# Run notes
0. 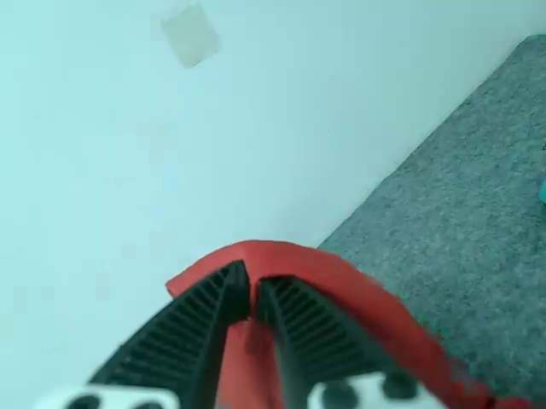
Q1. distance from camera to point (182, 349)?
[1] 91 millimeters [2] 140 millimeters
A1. 1

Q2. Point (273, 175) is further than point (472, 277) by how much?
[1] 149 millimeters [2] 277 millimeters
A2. 1

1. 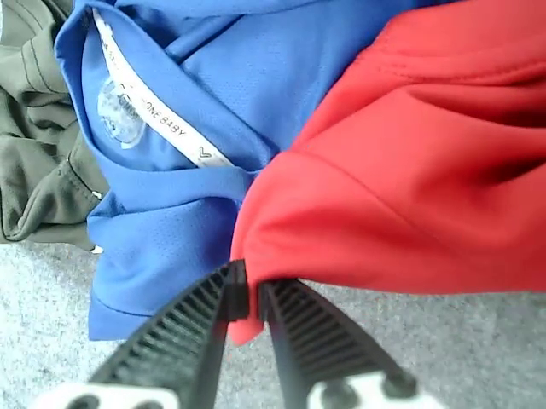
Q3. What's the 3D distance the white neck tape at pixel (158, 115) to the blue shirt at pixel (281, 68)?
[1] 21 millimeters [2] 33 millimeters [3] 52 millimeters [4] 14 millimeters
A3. 3

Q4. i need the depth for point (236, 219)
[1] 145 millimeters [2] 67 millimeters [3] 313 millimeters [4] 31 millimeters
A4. 1

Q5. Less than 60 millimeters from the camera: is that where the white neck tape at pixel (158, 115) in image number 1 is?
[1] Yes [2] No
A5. 2

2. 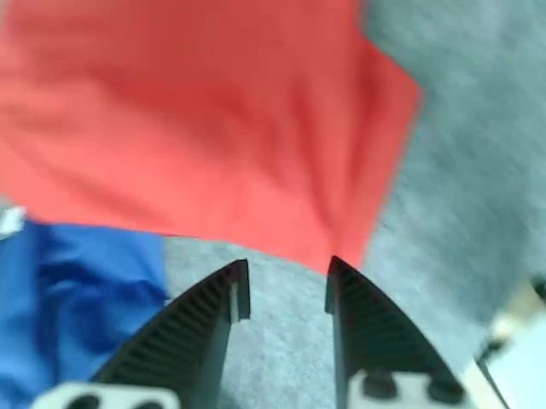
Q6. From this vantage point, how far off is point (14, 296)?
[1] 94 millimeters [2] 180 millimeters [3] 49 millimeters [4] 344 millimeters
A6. 2

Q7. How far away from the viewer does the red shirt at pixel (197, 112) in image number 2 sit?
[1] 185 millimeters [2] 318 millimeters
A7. 1

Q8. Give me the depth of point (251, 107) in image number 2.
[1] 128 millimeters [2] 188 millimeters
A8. 2

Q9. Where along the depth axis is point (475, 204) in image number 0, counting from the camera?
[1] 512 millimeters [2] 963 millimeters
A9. 1

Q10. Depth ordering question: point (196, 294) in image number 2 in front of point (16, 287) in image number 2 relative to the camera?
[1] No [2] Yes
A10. 2

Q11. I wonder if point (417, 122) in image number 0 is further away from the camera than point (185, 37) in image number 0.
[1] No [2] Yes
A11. 2

